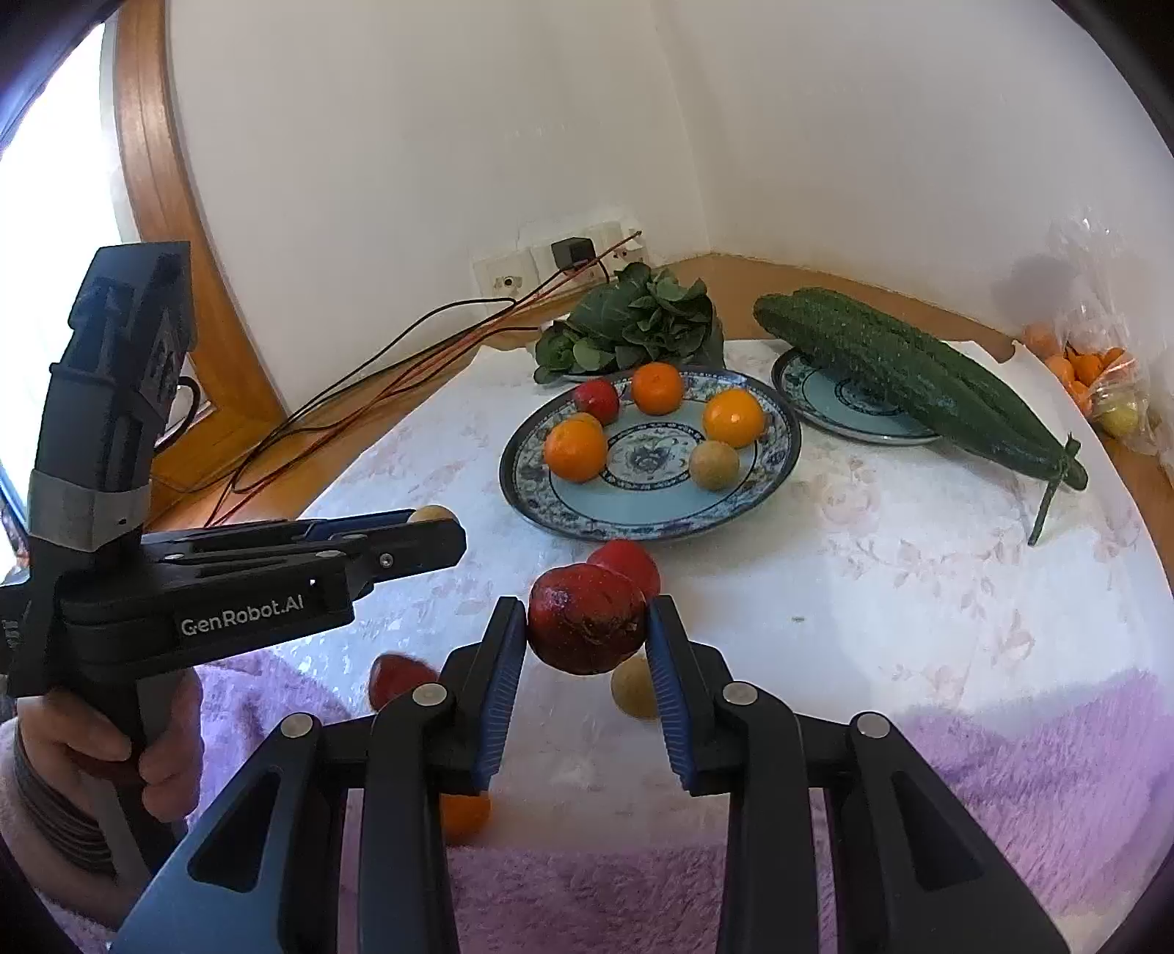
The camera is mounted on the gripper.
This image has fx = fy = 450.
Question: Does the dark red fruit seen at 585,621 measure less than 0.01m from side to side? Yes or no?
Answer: No.

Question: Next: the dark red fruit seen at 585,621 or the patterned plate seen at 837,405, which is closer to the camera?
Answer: dark red fruit

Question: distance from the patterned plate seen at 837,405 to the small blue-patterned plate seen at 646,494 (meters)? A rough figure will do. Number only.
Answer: 0.15

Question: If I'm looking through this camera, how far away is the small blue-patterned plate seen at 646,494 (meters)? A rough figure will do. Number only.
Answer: 0.24

